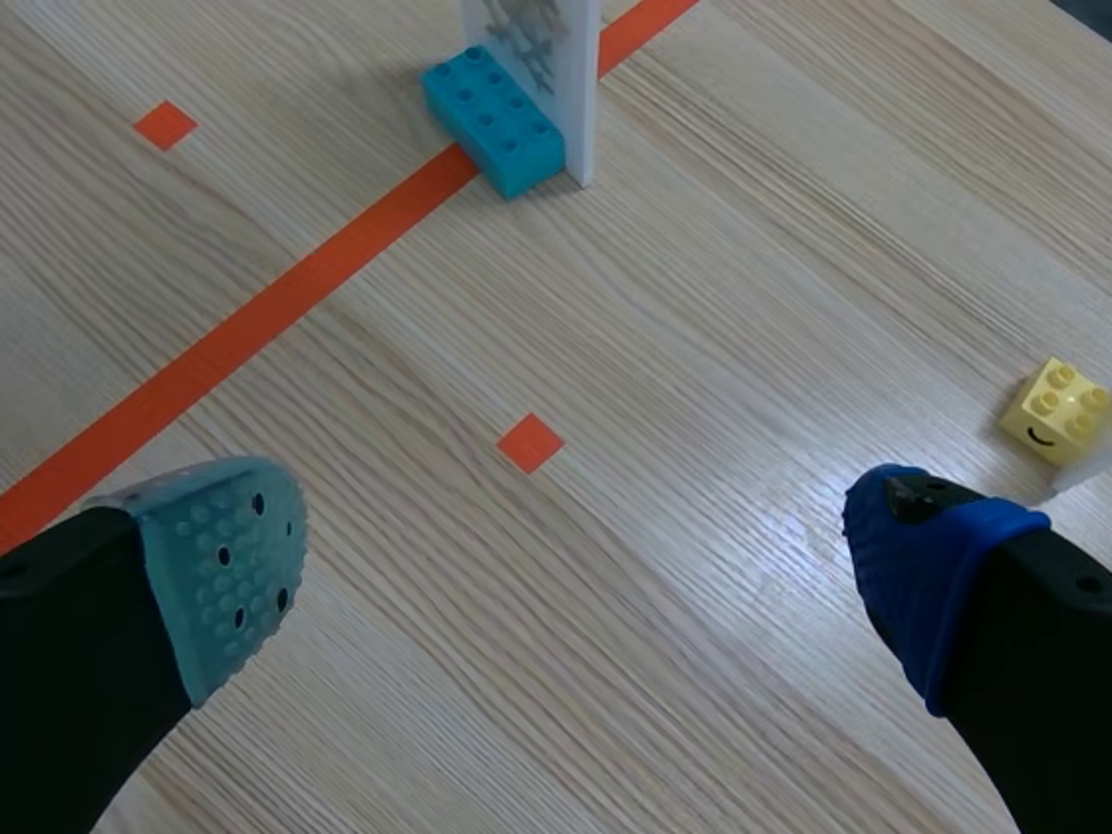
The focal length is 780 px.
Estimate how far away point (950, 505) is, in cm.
9.7
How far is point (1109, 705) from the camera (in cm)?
7.2
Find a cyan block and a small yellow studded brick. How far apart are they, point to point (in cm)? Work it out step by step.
Cyan block: pixel (473, 98), depth ≈ 33.7 cm
Small yellow studded brick: pixel (1057, 412), depth ≈ 33.5 cm
Gap in the image plane ≈ 28.9 cm
Depth gap = 33.7 − 33.5 = 0.2 cm
Straight-line distance = √(gap in the image plane² + depth gap²) = √(28.9² + 0.2²) = 28.9 cm
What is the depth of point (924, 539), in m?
0.099
